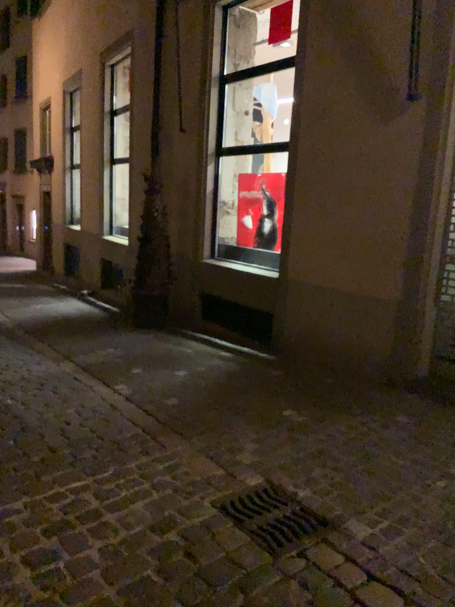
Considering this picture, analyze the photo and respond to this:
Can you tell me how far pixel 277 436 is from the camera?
3334 millimetres

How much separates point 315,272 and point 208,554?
10.5ft

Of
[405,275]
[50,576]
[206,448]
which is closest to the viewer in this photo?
[50,576]

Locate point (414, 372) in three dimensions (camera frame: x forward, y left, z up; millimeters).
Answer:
(4105, -1526, -611)

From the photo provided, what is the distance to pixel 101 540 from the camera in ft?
7.34

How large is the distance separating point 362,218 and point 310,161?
85cm

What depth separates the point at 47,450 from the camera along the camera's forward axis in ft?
9.95

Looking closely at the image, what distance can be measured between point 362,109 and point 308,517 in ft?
11.0

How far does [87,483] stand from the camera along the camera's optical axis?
8.82 ft

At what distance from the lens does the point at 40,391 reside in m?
4.03

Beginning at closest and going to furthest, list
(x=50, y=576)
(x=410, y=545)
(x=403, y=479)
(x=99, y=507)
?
(x=50, y=576) < (x=410, y=545) < (x=99, y=507) < (x=403, y=479)

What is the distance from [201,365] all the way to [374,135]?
259 cm

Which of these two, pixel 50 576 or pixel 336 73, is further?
pixel 336 73

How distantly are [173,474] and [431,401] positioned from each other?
7.01 feet

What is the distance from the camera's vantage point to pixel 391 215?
421 centimetres

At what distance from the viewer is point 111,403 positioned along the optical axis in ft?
12.8

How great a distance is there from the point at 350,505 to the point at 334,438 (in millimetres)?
735

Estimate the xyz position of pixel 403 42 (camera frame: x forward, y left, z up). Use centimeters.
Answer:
(400, -139, 201)

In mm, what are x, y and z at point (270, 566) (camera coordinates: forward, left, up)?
(2115, -182, -1127)

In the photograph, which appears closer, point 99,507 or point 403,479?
point 99,507

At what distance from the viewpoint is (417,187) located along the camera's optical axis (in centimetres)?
398

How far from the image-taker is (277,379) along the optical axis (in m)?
4.47

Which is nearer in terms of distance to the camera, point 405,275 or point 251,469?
point 251,469
